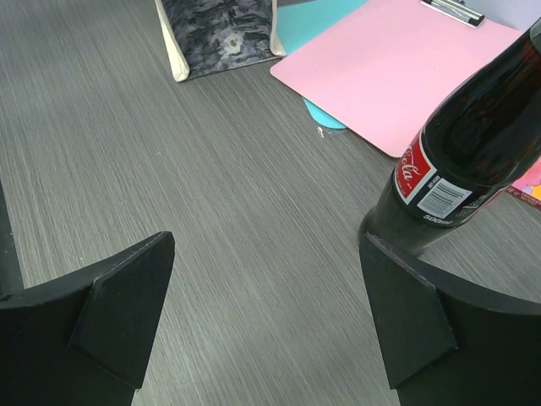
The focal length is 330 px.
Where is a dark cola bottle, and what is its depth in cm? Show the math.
Pixel: (479, 141)
Edge pixels: (436, 109), (505, 188)
Size in the image = sqrt((505 - 436)^2 + (188 - 109)^2) = 105 px
Physical size: about 5.7 cm
Depth = focal length * physical size / size in the image = 330 * 5.7 / 105 = 17.9 cm
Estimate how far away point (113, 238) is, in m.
0.346
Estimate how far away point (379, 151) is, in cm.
39.4
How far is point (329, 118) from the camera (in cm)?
41.4
